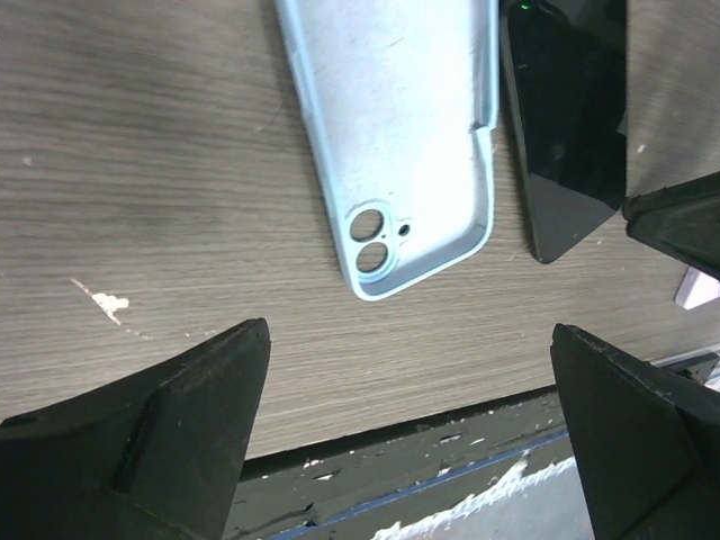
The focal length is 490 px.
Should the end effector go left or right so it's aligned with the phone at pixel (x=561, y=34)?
right
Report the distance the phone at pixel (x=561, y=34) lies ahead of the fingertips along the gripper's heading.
121 mm
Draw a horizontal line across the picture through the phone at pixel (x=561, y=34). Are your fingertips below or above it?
below
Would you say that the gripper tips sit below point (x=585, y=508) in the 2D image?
no
